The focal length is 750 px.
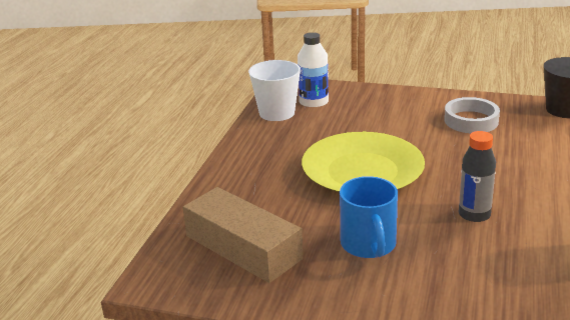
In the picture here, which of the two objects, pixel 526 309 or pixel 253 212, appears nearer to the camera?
pixel 526 309

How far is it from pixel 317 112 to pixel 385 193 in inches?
15.03

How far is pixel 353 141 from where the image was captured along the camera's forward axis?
4.036 feet

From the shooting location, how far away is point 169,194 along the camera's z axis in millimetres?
2580

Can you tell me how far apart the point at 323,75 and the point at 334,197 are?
1.043ft

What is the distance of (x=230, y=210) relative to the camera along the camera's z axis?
1.005 metres

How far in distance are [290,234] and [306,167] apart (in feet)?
0.716

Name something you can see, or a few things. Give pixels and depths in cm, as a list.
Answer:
- plate [363, 159]: 119.7 cm
- mug [368, 220]: 95.5 cm
- cup [275, 92]: 129.6 cm

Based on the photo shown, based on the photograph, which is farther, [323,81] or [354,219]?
[323,81]

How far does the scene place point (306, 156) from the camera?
3.875 ft

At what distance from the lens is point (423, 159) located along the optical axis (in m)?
1.156

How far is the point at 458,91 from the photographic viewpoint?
140.7 cm

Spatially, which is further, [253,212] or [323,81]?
[323,81]

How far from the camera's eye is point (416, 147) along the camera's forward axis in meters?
1.189

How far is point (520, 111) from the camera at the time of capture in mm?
1325

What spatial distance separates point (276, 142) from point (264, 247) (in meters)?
0.363

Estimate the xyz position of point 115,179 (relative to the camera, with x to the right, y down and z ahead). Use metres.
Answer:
(-0.607, 0.070, 2.683)

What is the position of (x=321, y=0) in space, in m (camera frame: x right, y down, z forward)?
(0.141, -0.624, 2.889)
